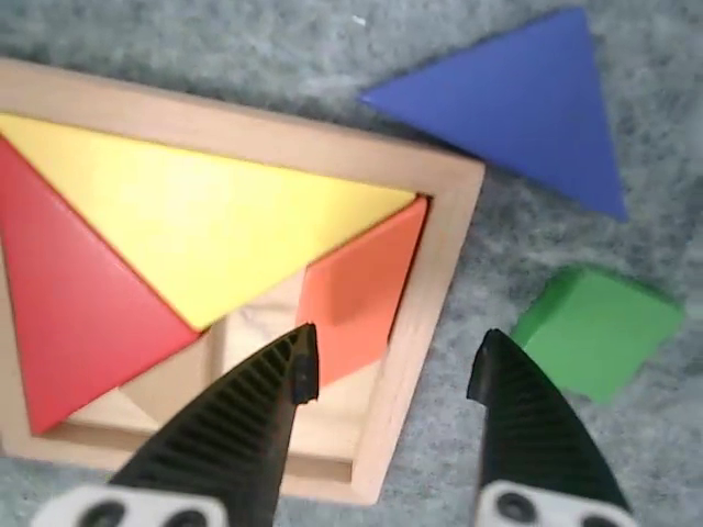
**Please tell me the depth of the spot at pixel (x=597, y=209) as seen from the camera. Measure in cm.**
Around 12.5 cm

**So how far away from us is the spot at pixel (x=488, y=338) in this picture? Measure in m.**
Around 0.117 m

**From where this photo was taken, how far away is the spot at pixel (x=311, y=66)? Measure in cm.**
Around 12.2 cm

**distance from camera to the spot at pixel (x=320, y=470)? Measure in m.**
Around 0.170 m

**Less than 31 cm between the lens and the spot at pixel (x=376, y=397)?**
Yes

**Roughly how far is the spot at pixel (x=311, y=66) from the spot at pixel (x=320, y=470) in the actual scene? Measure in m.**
Around 0.128 m

